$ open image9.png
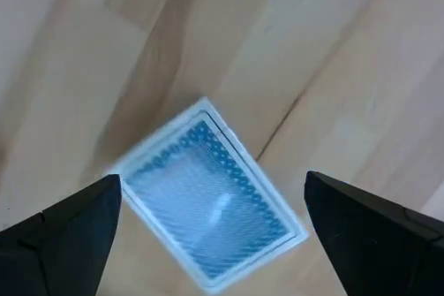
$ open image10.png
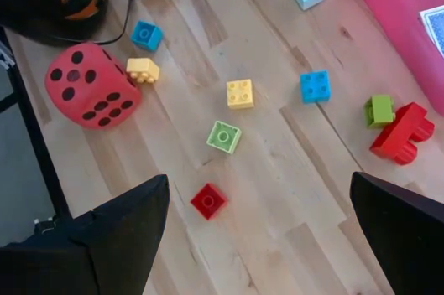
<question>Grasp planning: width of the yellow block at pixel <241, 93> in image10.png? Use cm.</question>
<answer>3.4</answer>
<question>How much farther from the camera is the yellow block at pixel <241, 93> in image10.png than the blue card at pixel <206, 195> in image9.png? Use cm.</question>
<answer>19.4</answer>
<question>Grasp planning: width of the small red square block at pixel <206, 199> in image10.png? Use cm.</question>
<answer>3.6</answer>
